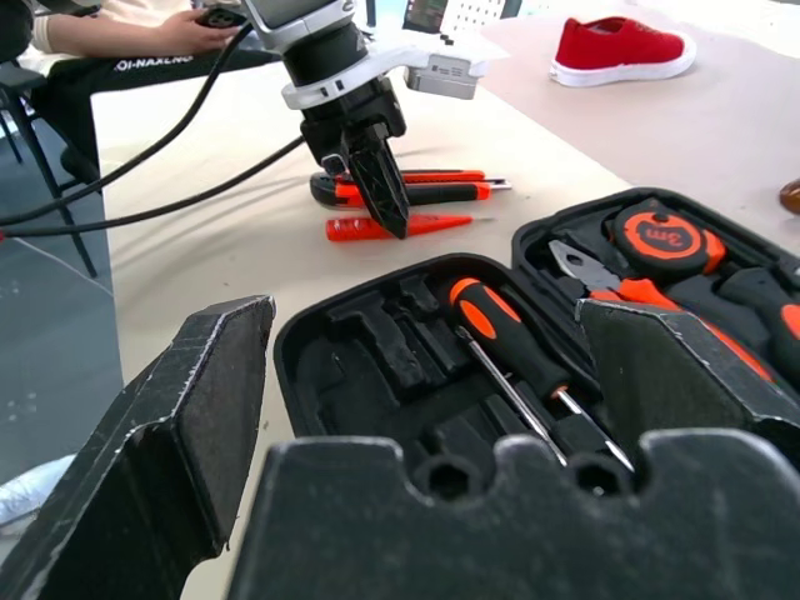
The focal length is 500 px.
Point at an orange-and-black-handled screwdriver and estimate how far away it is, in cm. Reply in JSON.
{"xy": [668, 249], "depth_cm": 29.7}
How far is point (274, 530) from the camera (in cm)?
4.2
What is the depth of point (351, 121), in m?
0.30
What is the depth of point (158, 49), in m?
0.96
